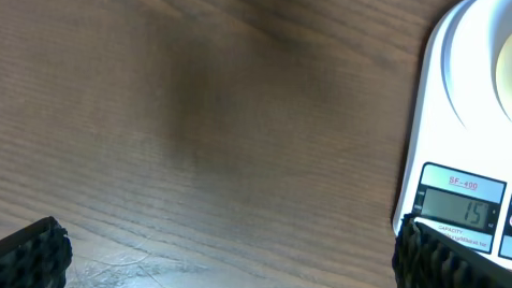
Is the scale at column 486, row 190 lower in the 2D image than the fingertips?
No
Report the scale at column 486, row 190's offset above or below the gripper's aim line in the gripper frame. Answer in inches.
3.5 inches down
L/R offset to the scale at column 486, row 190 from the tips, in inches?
7.5 inches to the right
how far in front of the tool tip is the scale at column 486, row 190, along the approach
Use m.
0.138 meters
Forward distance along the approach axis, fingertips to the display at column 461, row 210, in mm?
130 millimeters
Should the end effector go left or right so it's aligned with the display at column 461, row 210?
Right
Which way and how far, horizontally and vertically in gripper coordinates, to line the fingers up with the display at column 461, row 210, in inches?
6.6 inches to the right, 4.0 inches down
